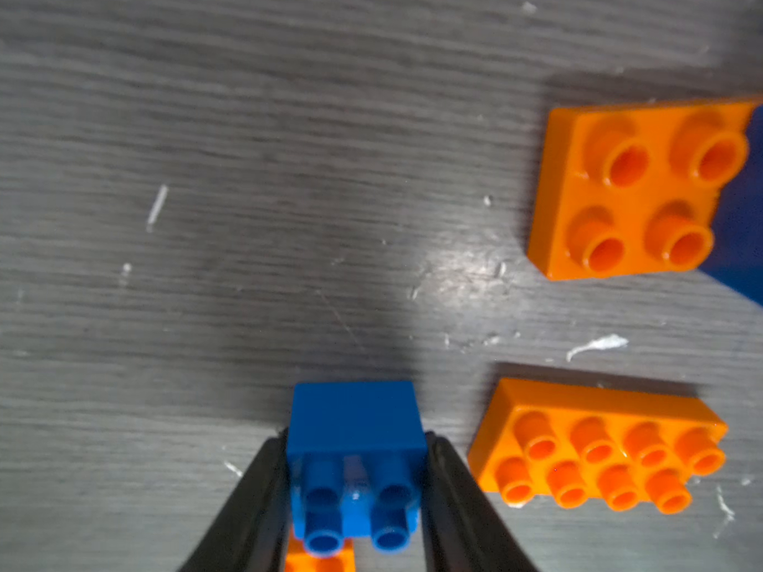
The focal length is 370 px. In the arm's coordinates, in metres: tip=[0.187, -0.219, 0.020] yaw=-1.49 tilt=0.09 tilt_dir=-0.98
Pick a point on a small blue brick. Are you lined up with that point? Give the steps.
Small blue brick: pixel (354, 431)
Where the gripper would land: (347, 461)
Error right in the image ≈ 0.002 m
Error up in the image ≈ 0.019 m
Image right, in the arm's axes = (cos(yaw), sin(yaw)) = (cos(-1.49), sin(-1.49)) = (0.081, -0.997)
Image up, in the arm's axes = (-sin(yaw), cos(yaw)) = (0.997, 0.081)
Move = error right * image right + error up * image up = 0.002 * (0.081, -0.997) + 0.019 * (0.997, 0.081) = (0.019, 0.000) m
New position = tip + move = (0.187, -0.219) + (0.019, 0.000) = (0.206, -0.219) m
Distance to move = sqrt(0.019^2 + 0.000^2) = 0.019 m
Lined up (within 0.02 m)? 0.019 < 0.02, so yes
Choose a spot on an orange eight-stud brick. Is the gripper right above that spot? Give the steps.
Orange eight-stud brick: pixel (596, 448)
Where the gripper would land: (347, 461)
Error right in the image ≈ 0.065 m
Error up in the image ≈ 0.002 m
Image right, in the arm's axes = (cos(yaw), sin(yaw)) = (cos(-1.49), sin(-1.49)) = (0.081, -0.997)
Image up, in the arm's axes = (-sin(yaw), cos(yaw)) = (0.997, 0.081)
Move = error right * image right + error up * image up = 0.065 * (0.081, -0.997) + 0.002 * (0.997, 0.081) = (0.007, -0.065) m
New position = tip + move = (0.187, -0.219) + (0.007, -0.065) = (0.194, -0.284) m
Distance to move = sqrt(0.007^2 + (-0.065)^2) = 0.065 m
Lined up (within 0.02 m)? 0.065 >= 0.02, so no
